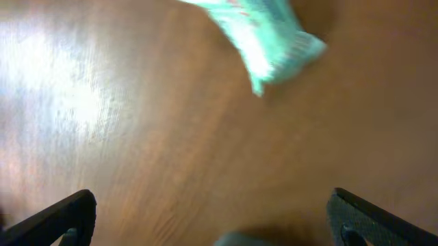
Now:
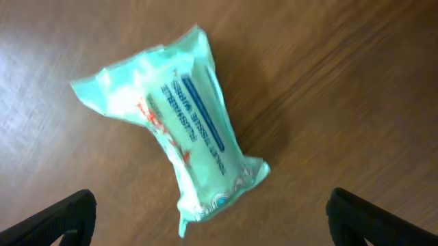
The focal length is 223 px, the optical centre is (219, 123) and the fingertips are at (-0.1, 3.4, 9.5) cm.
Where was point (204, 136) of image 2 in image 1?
[269, 7]
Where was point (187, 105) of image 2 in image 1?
out of view
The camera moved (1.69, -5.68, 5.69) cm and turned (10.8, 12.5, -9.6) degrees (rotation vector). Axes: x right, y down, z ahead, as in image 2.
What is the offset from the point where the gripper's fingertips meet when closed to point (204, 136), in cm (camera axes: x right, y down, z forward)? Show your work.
Same point in image 1: (269, 7)
Lens distortion: small
Corrected for the turn = (269, 7) rotated by (-10.8, -12.5, 9.6) degrees = (231, 64)
Shift in y = 64 - 136 = -72 px
Pixels from centre = 64 - 123 = -59 px
Depth = (focal length × move down - pixels from centre × move ahead) / shift = (223 × (-5.68) - (-59) × 5.69) / (-72) = (-1266.64 - (-335.71)) / (-72) = -930.93 / (-72) = 12.9 cm
Right of the camera = (x - centre x) × depth / focal length = (204 - 219) × 12.9 / 223 = -0.9 cm
Down from the camera = (y - centre y) × depth / focal length = (136 - 123) × 12.9 / 223 = 0.8 cm
From the fingertips = (right, down, depth) - fingertips = (-0.9, 0.8, 12.9) - (-0.1, 3.4, 9.5) = (-0.8, -2.6, 3.4) cm
Is that point where the fingertips would close? no
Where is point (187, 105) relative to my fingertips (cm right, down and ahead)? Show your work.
Same point in image 1: out of view, so can't triangulate
Depth ≈ 12.3 cm
Right of the camera = (x - centre x) × depth / focal length = (187 - 219) × 12.3 / 223 = -1.8 cm
Down from the camera = (y - centre y) × depth / focal length = (105 - 123) × 12.3 / 223 = -1.0 cm
From the fingertips = (right, down, depth) - fingertips = (-1.8, -1.0, 12.3) - (-0.1, 3.4, 9.5) = (-1.7, -4.4, 2.8) cm
Is that point where the fingertips would close? no
